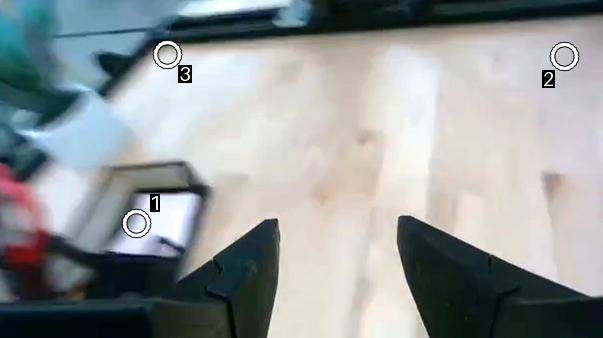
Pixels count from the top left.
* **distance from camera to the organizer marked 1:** 36 centimeters.
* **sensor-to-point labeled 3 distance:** 62 centimeters.
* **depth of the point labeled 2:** 35 centimeters.
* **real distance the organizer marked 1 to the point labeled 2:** 51 centimeters.
